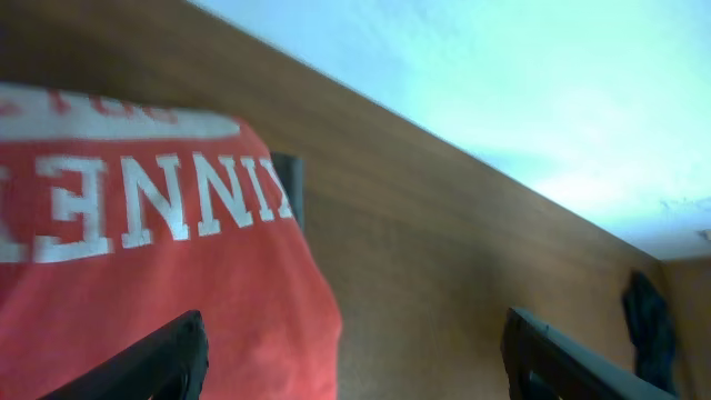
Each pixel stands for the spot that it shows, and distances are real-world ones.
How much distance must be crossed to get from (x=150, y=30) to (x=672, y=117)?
23.66 inches

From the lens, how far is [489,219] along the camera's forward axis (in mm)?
542

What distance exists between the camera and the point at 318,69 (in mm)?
419

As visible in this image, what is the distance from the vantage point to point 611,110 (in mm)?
451

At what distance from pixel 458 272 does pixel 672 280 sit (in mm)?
817

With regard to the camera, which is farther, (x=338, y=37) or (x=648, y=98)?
(x=648, y=98)

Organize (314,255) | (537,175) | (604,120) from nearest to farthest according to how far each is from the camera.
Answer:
(314,255)
(604,120)
(537,175)

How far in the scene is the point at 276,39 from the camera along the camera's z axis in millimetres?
384

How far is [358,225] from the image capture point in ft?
1.284

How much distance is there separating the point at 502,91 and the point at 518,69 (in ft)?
0.118

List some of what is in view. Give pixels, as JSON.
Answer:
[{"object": "orange-red T-shirt", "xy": [167, 256]}]

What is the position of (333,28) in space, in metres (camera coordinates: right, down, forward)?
(-0.023, -0.176, 0.366)

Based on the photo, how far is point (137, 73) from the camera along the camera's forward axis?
29.6 centimetres

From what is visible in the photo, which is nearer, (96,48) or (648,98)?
(96,48)

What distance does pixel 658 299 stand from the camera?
80.8cm

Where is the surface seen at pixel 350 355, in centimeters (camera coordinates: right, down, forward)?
(-0.6, 14.7, 34.2)

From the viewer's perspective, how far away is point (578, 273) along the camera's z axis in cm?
66.5

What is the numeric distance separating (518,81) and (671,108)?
8.02 inches
